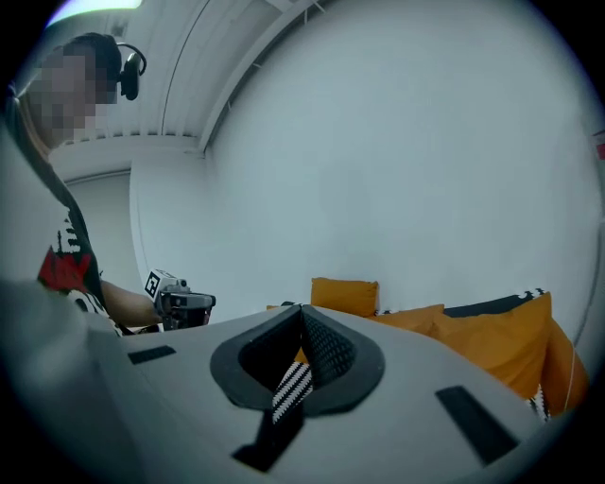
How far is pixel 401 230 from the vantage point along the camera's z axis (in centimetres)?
48.4

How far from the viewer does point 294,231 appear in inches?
31.64

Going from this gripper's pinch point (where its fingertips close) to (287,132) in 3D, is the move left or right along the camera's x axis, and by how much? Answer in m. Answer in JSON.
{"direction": "left", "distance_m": 0.092}

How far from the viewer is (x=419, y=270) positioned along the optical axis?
1.488ft

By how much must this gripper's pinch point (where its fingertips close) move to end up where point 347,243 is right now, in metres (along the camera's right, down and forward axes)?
(0.201, -0.043, 0.521)

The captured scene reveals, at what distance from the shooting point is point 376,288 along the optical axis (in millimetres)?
543

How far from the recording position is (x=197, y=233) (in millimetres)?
1317

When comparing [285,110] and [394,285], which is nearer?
[394,285]

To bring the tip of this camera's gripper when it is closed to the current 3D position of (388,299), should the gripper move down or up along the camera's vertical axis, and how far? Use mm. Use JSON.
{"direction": "down", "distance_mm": 194}

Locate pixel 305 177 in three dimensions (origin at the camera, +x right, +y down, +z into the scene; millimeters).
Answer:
(8, -337, 716)

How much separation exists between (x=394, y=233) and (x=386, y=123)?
1.474 ft

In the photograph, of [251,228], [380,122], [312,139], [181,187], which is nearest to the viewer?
[380,122]

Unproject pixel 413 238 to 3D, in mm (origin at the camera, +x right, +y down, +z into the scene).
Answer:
(408, -9, 459)

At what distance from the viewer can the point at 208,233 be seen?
140.1 centimetres

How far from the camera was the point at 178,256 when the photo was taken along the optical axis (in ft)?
3.794

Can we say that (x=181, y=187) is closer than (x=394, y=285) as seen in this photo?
No

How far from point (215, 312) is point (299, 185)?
150.7 centimetres

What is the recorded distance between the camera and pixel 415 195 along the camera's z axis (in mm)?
432

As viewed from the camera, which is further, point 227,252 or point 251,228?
point 227,252

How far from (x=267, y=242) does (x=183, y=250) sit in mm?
1022

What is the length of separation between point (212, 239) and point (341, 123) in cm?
156.6

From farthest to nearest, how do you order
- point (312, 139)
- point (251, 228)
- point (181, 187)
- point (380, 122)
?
point (181, 187), point (251, 228), point (312, 139), point (380, 122)

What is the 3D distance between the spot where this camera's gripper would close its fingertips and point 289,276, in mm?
779

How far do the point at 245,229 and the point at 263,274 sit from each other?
1.266 ft

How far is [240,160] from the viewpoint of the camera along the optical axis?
1.034m

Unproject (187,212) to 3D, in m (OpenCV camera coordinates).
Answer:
(-1.261, -0.313, 1.279)

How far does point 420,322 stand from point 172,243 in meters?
1.885
